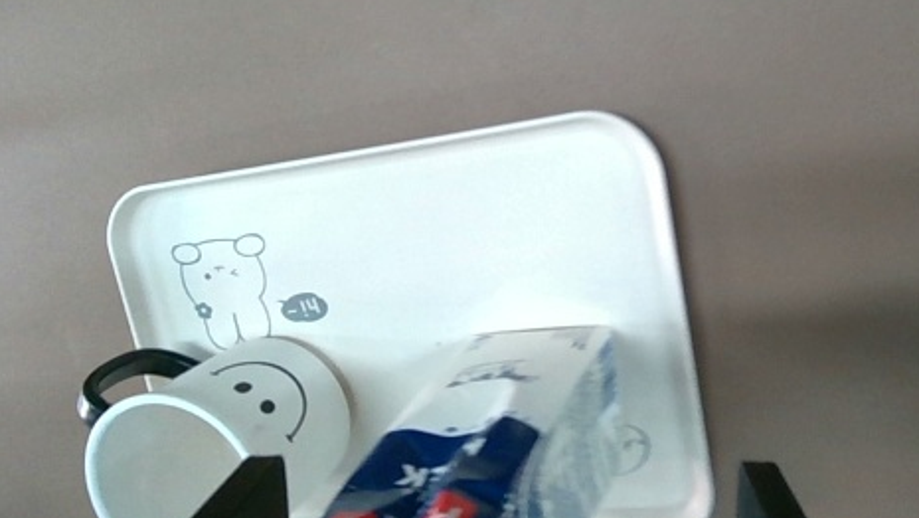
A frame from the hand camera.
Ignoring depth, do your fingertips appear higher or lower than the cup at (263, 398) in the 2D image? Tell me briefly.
The fingertips are lower in the 2D image.
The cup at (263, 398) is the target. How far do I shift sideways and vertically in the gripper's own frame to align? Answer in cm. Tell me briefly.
You'd move 13.2 centimetres left and 5.5 centimetres down.
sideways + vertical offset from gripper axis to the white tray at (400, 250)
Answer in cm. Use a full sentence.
To face the white tray at (400, 250) head-on, the hand should translate 7.4 centimetres left and 0.9 centimetres up.
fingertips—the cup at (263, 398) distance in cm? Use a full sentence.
Right now, the cup at (263, 398) is 23.9 centimetres from the gripper tips.
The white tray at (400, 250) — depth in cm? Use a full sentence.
Relative to the camera, the white tray at (400, 250) sits at a depth of 39.0 centimetres.
